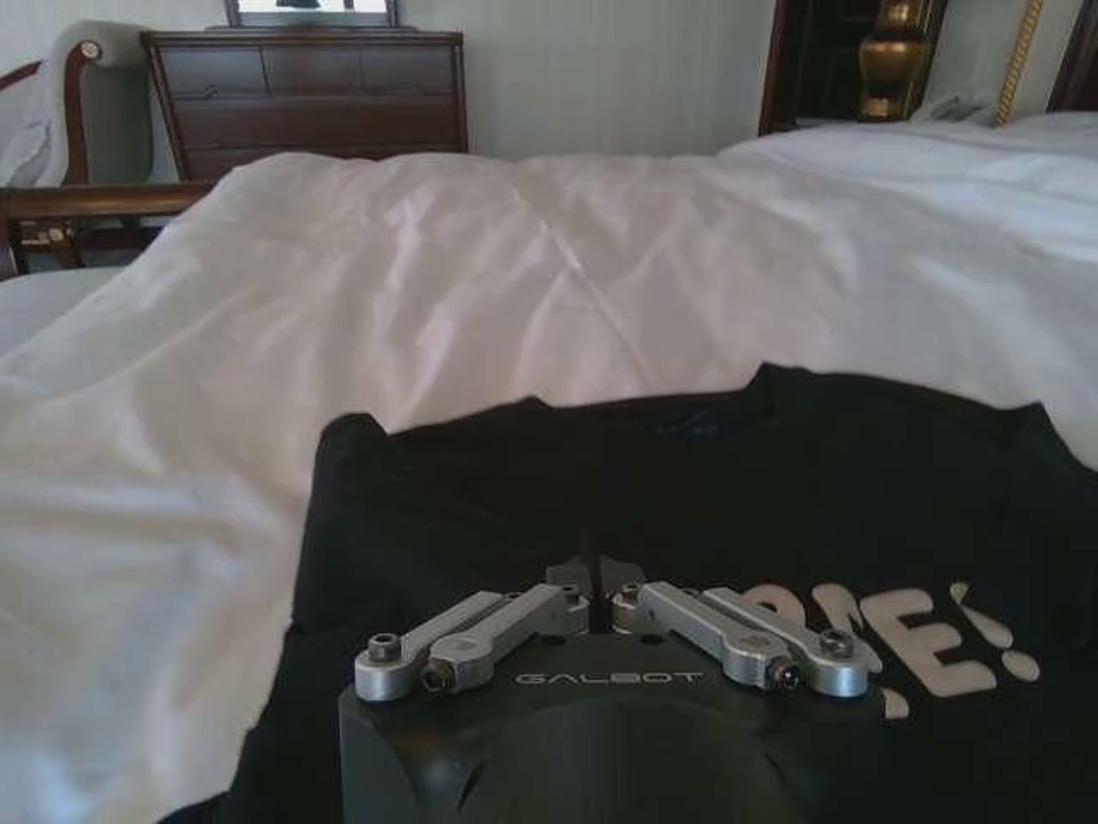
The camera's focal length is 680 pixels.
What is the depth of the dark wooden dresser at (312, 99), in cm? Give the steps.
True span ≈ 113.6 cm
Endpoints: (163, 107), (463, 92)
Span in pixels = √((463 - 163)² + (107 - 92)²) = 300 px
Distance = focal length · true span / span in pixels = 680 · 113.6 / 300 = 257.5 cm
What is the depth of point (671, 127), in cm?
345.5
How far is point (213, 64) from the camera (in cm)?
250.9
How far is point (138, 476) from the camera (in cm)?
36.1
